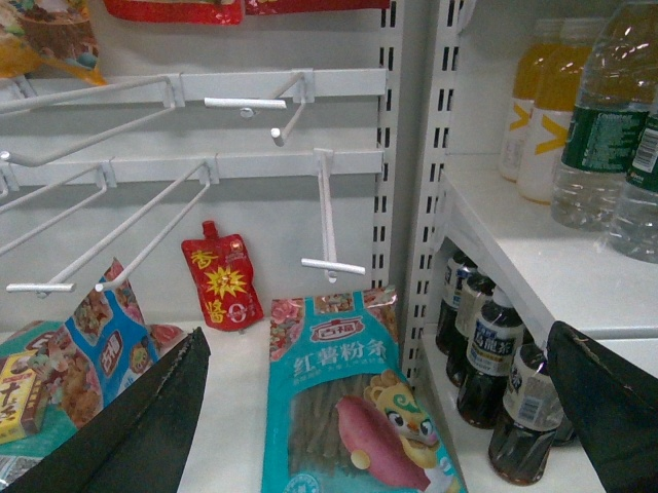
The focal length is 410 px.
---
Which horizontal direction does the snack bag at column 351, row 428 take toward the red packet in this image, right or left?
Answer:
left
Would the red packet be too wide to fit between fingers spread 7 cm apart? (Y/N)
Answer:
Y
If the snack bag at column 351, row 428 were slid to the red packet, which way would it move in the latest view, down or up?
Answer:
up
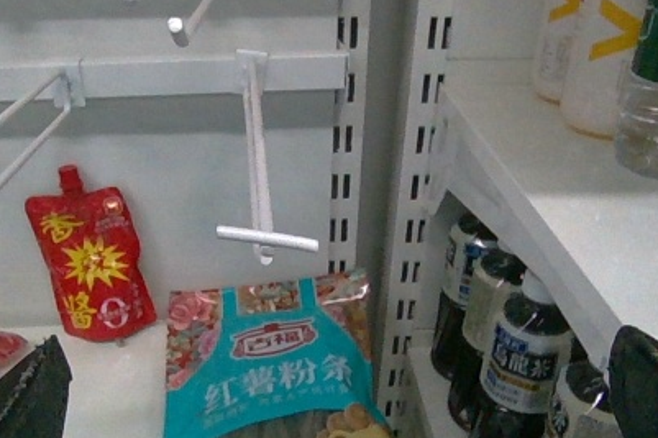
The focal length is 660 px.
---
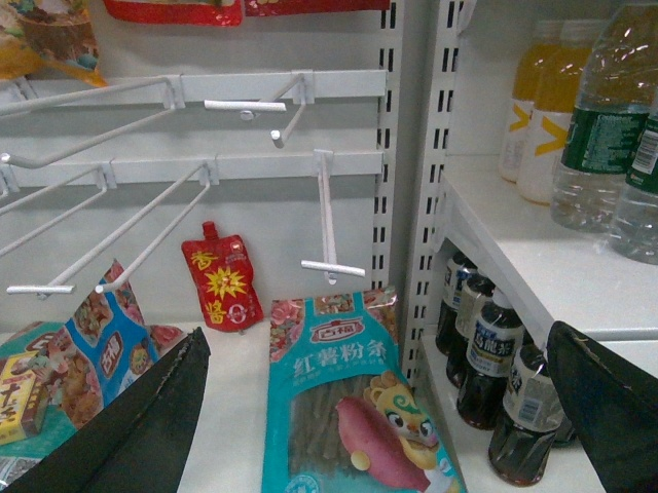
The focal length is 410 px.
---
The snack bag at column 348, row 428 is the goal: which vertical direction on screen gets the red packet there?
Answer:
down
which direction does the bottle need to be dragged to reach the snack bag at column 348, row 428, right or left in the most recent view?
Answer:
left
